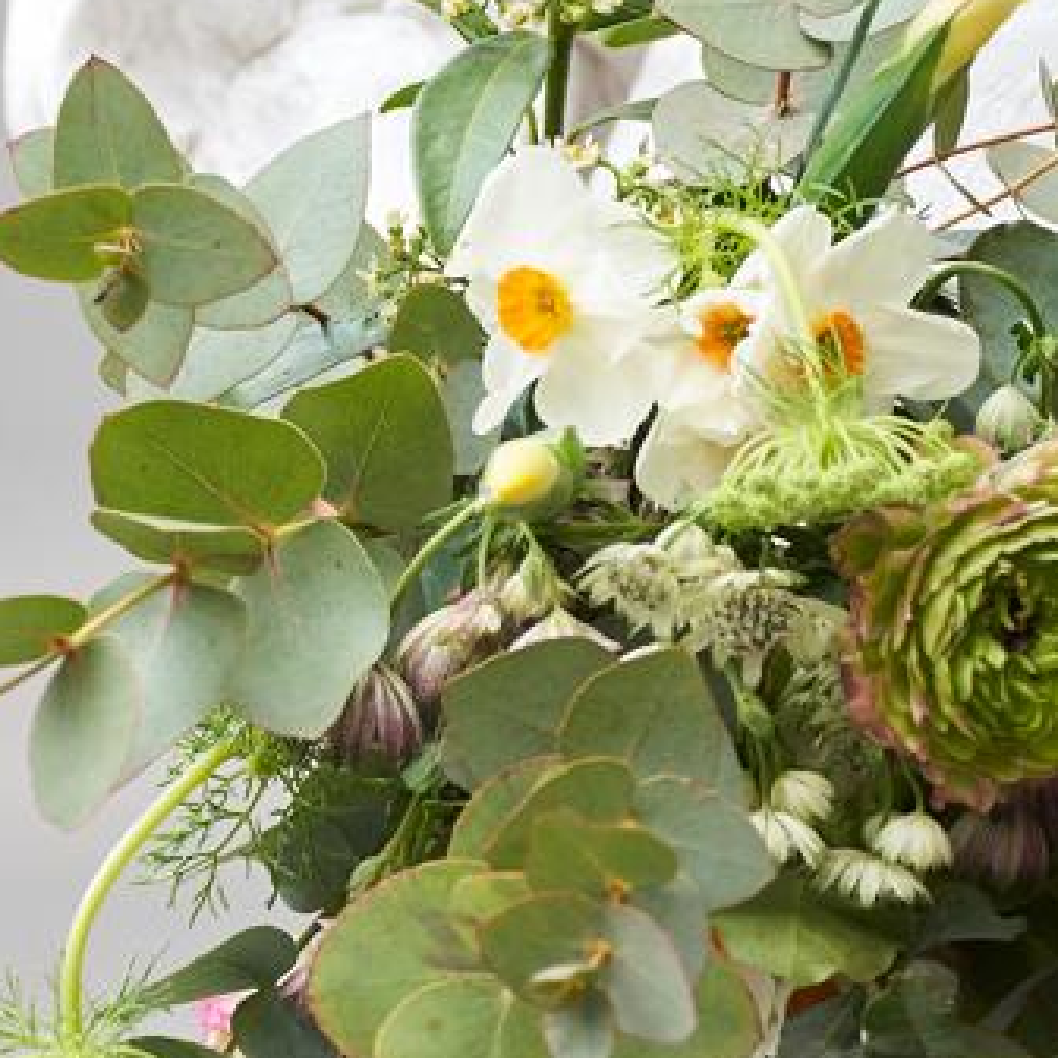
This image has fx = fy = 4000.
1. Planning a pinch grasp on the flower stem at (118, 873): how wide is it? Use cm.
0.4 cm wide.
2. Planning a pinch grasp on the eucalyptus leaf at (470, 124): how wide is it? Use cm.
2.0 cm wide.
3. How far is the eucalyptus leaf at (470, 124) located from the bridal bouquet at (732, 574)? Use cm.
approx 13.1 cm
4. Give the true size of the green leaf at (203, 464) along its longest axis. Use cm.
My estimate is 4.0 cm.
